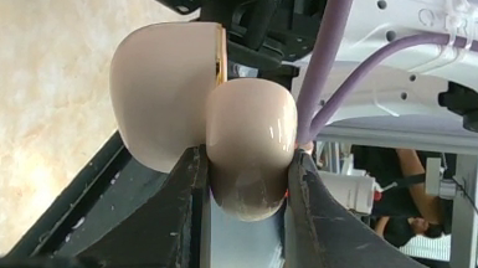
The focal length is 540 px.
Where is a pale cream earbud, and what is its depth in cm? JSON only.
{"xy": [251, 112], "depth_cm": 12.2}
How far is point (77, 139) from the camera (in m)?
0.470
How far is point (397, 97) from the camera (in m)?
0.519
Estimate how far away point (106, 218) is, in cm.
51.5
